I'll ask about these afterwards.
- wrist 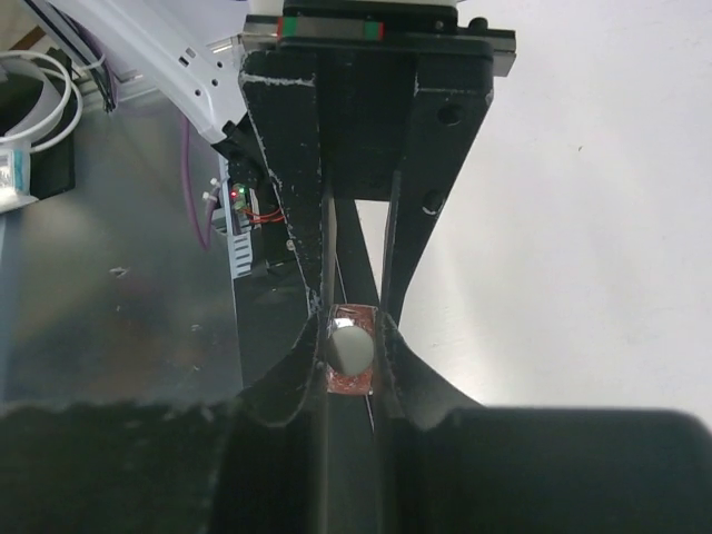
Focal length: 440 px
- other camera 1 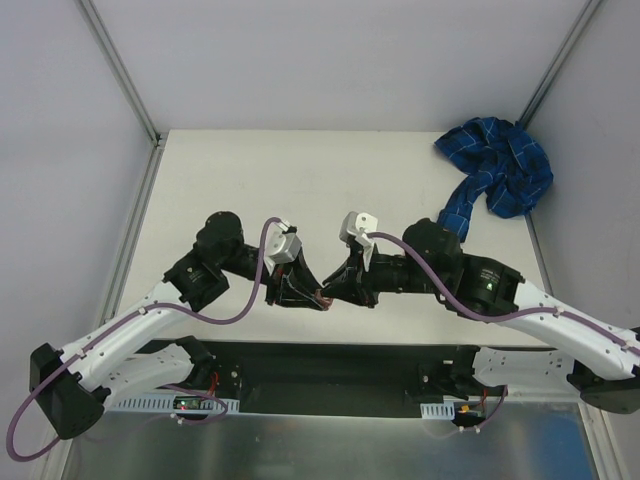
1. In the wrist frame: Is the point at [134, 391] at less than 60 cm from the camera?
Yes
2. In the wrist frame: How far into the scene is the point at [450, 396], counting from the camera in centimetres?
8.1 cm
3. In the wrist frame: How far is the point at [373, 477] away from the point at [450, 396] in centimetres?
37.2 cm
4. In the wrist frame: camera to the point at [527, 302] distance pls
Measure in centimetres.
45.0 cm
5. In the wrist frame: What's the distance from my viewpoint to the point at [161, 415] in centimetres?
3.4 cm
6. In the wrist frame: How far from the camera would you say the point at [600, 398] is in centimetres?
40.5 cm
